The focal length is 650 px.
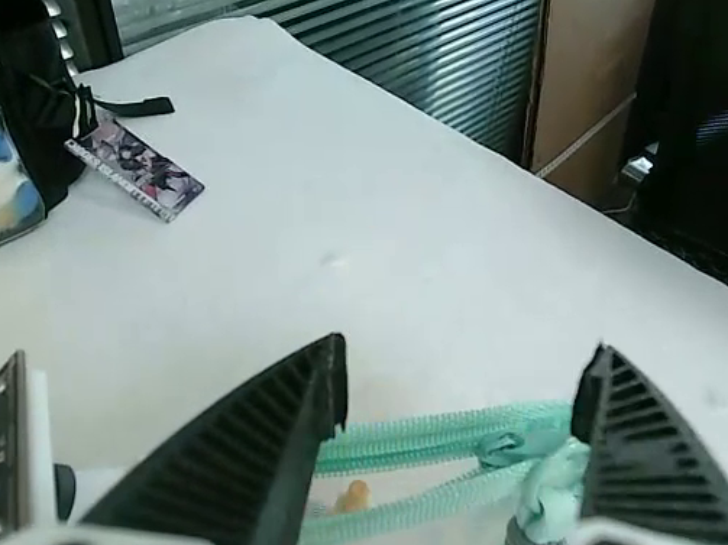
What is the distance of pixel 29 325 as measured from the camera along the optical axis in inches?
17.59

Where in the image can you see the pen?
[350, 495]

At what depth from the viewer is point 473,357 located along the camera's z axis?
43.7 cm

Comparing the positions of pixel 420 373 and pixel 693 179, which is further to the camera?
pixel 693 179

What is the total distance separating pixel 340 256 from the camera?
498mm

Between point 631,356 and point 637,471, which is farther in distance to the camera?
point 631,356

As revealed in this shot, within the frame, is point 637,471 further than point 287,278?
No

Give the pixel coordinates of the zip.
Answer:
(430, 438)

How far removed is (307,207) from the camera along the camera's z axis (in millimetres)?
536

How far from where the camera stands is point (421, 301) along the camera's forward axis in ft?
1.541

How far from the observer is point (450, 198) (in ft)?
1.799

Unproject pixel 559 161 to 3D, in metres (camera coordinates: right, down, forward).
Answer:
(0.424, -0.242, 1.393)

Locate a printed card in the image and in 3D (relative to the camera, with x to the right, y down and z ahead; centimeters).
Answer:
(138,165), at (-17.9, -8.5, 52.4)

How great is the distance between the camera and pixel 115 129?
1.751ft

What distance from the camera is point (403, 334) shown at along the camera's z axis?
448 millimetres

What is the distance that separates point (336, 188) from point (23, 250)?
24.1 cm

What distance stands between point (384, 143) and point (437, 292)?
0.608 feet

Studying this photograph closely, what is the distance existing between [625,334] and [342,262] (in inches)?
8.27

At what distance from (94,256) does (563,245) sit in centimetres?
35.8

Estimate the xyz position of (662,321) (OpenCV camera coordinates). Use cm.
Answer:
(21.2, 3.5, 46.0)
